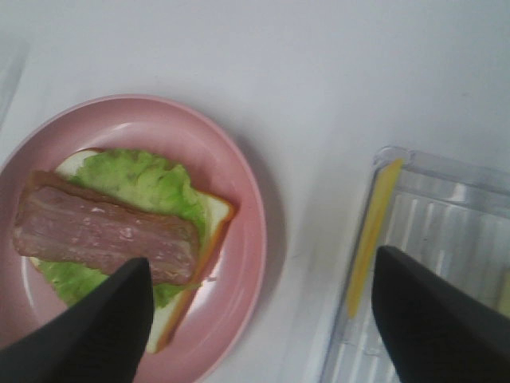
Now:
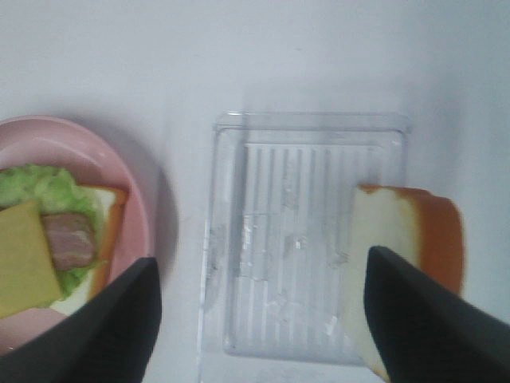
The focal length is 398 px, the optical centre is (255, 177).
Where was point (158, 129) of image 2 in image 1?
[287, 148]
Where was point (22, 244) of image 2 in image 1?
[110, 239]
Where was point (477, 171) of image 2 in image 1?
out of view
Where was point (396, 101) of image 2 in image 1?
out of view
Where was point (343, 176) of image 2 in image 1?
[494, 256]
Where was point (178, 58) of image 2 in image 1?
[327, 78]
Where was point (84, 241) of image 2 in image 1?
[186, 254]
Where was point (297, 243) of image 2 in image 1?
hidden
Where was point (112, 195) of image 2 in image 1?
[226, 208]
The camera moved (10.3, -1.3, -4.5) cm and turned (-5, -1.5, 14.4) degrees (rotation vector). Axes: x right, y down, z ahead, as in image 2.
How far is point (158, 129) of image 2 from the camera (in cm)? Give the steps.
Same point in image 1: (287, 148)
Lens distortion: small
Corrected for the turn = (287, 148) rotated by (5, 1.5, -14.4) degrees = (285, 105)
Shift in x = 285 - 158 = 127 px
Pixels from centre = 285 - 255 = 30 px
Depth = (focal length * move right - pixels from centre * move ahead) / shift = (398 * 10.3 - 30 * (-4.5)) / 127 = (4099.4 - (-135)) / 127 = 4234.4 / 127 = 33.3 cm
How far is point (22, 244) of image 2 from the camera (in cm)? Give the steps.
Same point in image 1: (110, 239)
Lens distortion: small
Corrected for the turn = (110, 239) rotated by (5, 1.5, -14.4) degrees = (139, 236)
Shift in x = 139 - 22 = 117 px
Pixels from centre = 139 - 255 = -116 px
Depth = (focal length * move right - pixels from centre * move ahead) / shift = (398 * 10.3 - (-116) * (-4.5)) / 117 = (4099.4 - 522) / 117 = 3577.4 / 117 = 30.6 cm
